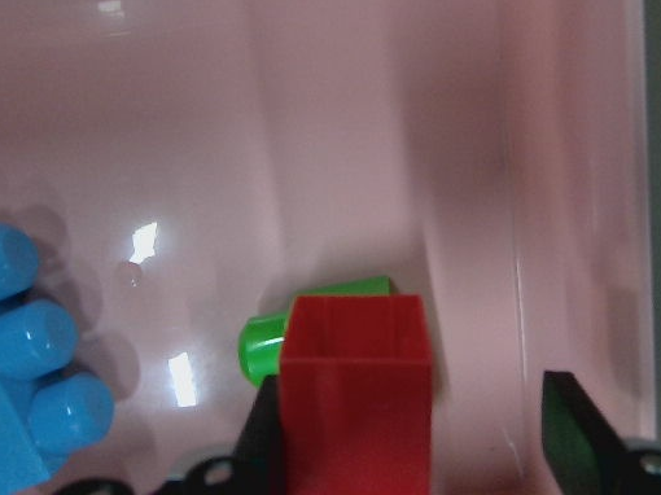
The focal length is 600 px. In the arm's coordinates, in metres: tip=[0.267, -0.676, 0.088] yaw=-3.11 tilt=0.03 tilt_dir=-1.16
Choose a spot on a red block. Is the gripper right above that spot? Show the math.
Red block: pixel (357, 362)
Going straight down, the gripper lands at: (416, 400)
Offset right in the image ≈ -0.014 m
Offset up in the image ≈ 0.018 m
Image right, in the arm's axes = (cos(yaw), sin(yaw)) = (cos(-3.11), sin(-3.11)) = (-1.000, -0.032)
Image up, in the arm's axes = (-sin(yaw), cos(yaw)) = (0.032, -1.000)
Move = offset right × image right + offset up × image up = -0.014 × (-1.000, -0.032) + 0.018 × (0.032, -1.000) = (0.015, -0.018) m
New position = tip + move = (0.267, -0.676) + (0.015, -0.018) = (0.282, -0.694) m
Distance to move = √(0.015² + (-0.018)²) = 0.023 m
Lined up (within 0.02 m)? 0.023 ≥ 0.02, so no
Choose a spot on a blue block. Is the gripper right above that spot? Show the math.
Blue block: pixel (22, 416)
Going straight down, the gripper lands at: (416, 400)
Offset right in the image ≈ -0.141 m
Offset up in the image ≈ -0.028 m
Image right, in the arm's axes = (cos(yaw), sin(yaw)) = (cos(-3.11), sin(-3.11)) = (-1.000, -0.032)
Image up, in the arm's axes = (-sin(yaw), cos(yaw)) = (0.032, -1.000)
Move = offset right × image right + offset up × image up = -0.141 × (-1.000, -0.032) + (-0.028) × (0.032, -1.000) = (0.140, 0.033) m
New position = tip + move = (0.267, -0.676) + (0.140, 0.033) = (0.407, -0.643) m
Distance to move = √(0.140² + 0.033²) = 0.144 m
Lined up (within 0.02 m)? 0.144 ≥ 0.02, so no
